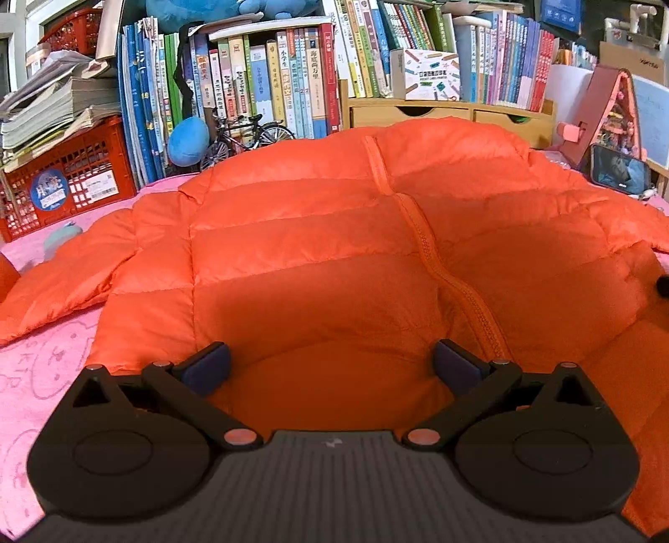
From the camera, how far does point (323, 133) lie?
490 mm

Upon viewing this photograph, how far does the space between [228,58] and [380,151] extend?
0.320 m

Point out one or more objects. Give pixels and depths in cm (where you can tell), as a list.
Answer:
- orange puffer jacket (318, 259): 18.1 cm
- pink blanket (38, 376)
- blue ball (188, 140): 38.6 cm
- red crate (63, 180)

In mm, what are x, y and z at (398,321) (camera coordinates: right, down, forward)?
(31, 25, 149)

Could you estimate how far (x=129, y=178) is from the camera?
398mm

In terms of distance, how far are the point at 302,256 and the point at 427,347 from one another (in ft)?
0.286

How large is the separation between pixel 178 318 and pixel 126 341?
3.3cm

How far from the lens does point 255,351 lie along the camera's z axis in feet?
0.461

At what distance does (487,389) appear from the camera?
0.250 feet

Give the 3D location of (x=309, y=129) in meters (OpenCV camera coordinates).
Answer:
(-0.041, -0.236, 0.487)

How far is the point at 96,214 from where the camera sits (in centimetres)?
37.1

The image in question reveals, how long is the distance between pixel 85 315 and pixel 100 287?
49 mm

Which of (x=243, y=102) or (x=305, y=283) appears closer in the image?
(x=305, y=283)

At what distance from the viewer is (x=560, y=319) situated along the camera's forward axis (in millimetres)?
135

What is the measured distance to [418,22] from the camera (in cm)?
42.9

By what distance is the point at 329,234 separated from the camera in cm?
19.5

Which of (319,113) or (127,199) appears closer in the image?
(127,199)

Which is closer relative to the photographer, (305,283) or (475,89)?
(305,283)
